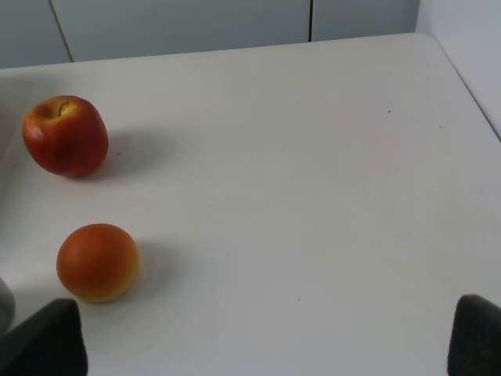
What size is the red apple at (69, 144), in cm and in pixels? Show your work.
True span ≈ 8.7 cm
Opposite edges: (47, 99), (85, 175)
Span in pixels = sqrt((85 - 47)^2 + (175 - 99)^2) = 85 px
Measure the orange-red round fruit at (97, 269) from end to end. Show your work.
True span ≈ 6.6 cm
Opposite edges: (97, 224), (97, 302)
Span in pixels = 302 - 224 = 78 px
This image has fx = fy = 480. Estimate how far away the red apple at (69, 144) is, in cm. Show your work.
Distance from the camera = focal length * true span / span in pixels = 480 * 8.7 / 85 = 49.1 cm
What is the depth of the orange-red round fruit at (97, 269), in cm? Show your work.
Distance from the camera = focal length * true span / span in pixels = 480 * 6.6 / 78 = 40.6 cm
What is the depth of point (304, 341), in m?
0.388
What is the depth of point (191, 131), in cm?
55.7
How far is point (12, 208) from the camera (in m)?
0.492
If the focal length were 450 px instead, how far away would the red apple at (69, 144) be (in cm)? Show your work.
Distance from the camera = focal length * true span / span in pixels = 450 * 8.7 / 85 = 46.1 cm
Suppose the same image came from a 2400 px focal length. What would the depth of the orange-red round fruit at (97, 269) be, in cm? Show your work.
Distance from the camera = focal length * true span / span in pixels = 2400 * 6.6 / 78 = 203.1 cm
